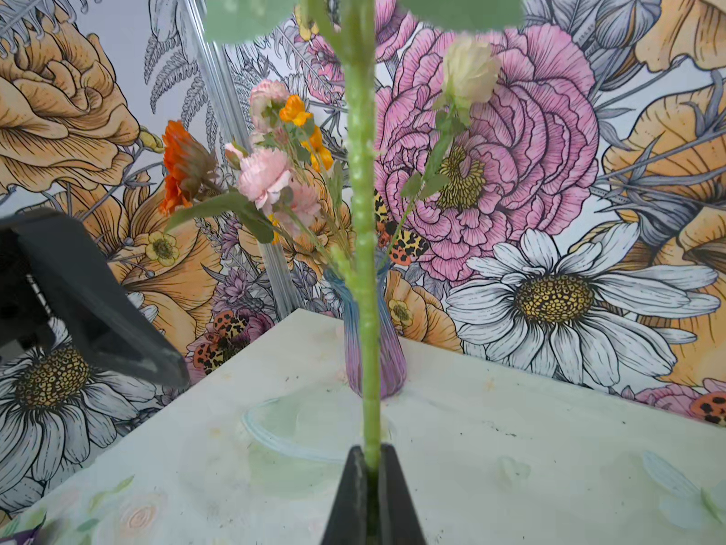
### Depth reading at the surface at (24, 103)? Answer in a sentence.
The distance from the camera to the surface at (24, 103) comes out to 18.3 in.

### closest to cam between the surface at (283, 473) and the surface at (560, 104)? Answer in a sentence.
When the surface at (283, 473) and the surface at (560, 104) are compared by distance to the camera, the closer is the surface at (560, 104).

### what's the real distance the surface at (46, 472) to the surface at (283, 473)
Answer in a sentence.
The segment joining the surface at (46, 472) and the surface at (283, 473) has a length of 16.9 in.

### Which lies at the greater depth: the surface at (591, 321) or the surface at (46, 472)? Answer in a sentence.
Of the pair the surface at (591, 321) and the surface at (46, 472), the one farther out is the surface at (46, 472).

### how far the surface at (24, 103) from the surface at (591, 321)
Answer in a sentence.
As the crow flies, the surface at (24, 103) to the surface at (591, 321) is 34.1 in.

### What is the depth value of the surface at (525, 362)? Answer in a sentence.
From the viewpoint of this photo, the surface at (525, 362) is 20.5 in away.

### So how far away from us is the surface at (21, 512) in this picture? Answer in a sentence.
From the lens, the surface at (21, 512) is about 19.3 in away.

